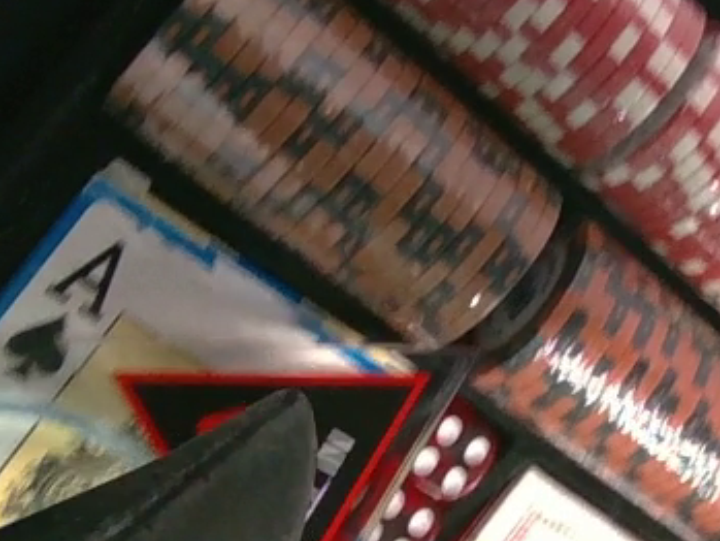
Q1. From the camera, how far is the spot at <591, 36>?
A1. 14.6 cm

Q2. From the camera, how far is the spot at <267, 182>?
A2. 14.7 cm

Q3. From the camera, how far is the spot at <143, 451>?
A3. 16.5 cm

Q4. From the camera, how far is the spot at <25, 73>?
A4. 14.4 cm

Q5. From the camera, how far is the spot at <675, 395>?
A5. 16.1 cm

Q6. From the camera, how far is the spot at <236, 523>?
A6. 12.2 cm

